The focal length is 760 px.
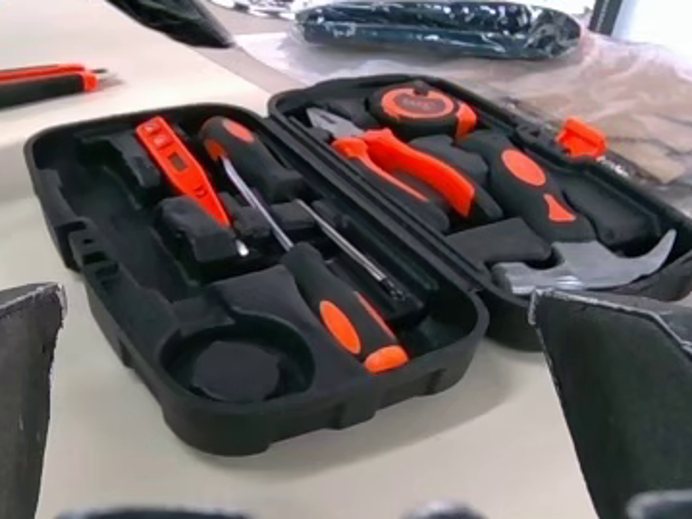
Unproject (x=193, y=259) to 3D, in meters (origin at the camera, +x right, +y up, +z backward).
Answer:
(-0.069, 0.000, -0.340)

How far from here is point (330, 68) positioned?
0.620 m

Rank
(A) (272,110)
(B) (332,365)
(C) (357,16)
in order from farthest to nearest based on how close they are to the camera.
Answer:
(C) (357,16), (A) (272,110), (B) (332,365)

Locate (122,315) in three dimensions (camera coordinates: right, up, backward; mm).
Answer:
(-92, -22, -304)

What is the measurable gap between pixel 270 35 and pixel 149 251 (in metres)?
0.378

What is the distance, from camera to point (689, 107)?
0.563 m

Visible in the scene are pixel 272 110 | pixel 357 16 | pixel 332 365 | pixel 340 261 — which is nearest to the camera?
pixel 332 365

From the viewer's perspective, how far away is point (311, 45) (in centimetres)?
66.3

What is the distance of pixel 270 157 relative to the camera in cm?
41.9

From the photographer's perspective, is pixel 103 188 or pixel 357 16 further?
pixel 357 16

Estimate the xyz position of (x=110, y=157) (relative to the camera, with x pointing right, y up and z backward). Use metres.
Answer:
(-0.131, 0.058, -0.416)

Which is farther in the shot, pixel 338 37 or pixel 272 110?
pixel 338 37

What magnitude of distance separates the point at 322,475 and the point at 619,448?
8.07 inches

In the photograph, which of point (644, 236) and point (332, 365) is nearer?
point (332, 365)

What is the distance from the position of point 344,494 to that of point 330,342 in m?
0.060

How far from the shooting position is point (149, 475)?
0.264 m

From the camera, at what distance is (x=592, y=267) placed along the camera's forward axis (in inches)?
14.85

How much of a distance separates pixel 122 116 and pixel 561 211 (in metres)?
0.242

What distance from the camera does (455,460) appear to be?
0.295 m

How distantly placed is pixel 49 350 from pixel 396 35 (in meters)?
0.565

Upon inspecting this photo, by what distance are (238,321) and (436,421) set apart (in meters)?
0.089

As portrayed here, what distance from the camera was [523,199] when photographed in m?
0.408

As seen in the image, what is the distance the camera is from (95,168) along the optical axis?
16.17 inches
